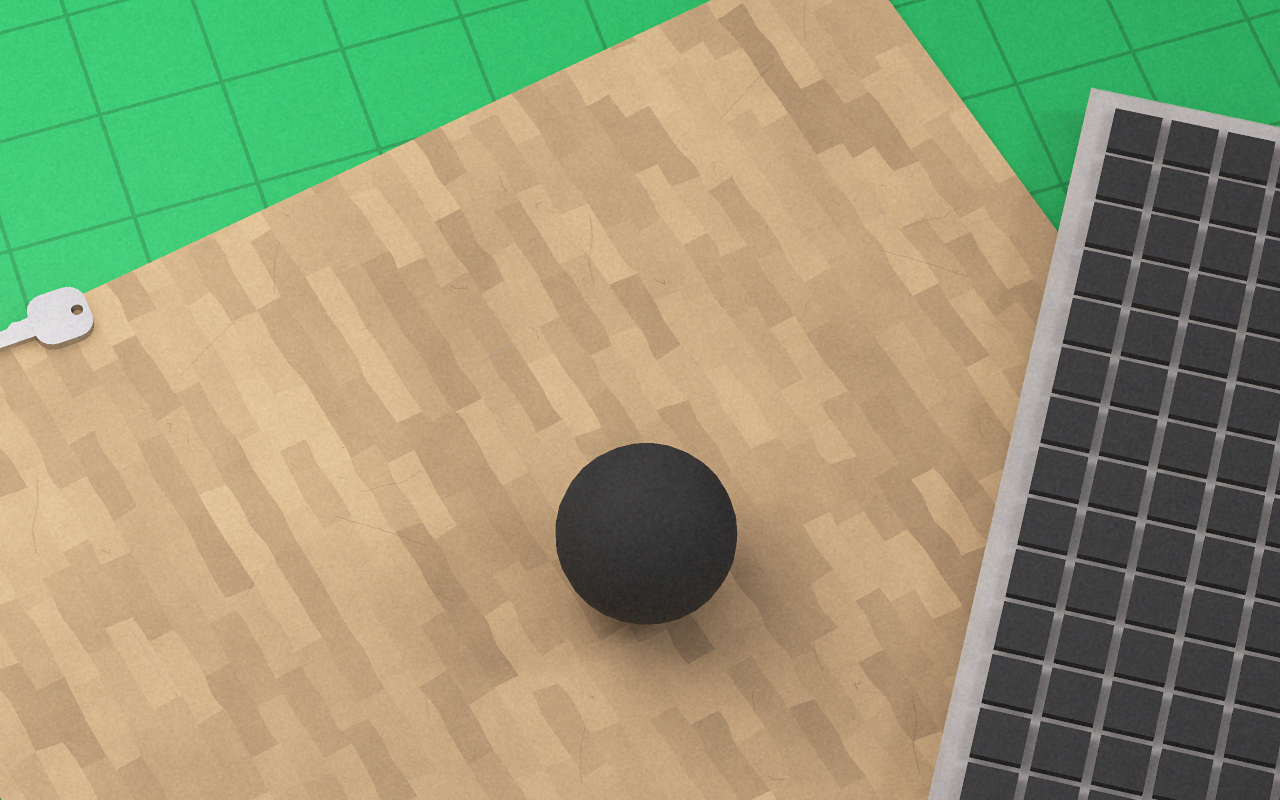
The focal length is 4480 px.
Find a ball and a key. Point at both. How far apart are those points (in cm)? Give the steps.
Ball: at (646, 533), depth ≈ 136.5 cm
Key: at (51, 321), depth ≈ 145.7 cm
Gap in the image plane ≈ 20.5 cm
Depth gap = 145.7 − 136.5 = 9.2 cm
Total distance = √(gap in the image plane² + depth gap²) = √(20.5² + 9.2²) = 22.5 cm
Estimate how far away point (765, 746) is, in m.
1.390
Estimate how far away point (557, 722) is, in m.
1.393
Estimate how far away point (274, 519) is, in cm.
142.6
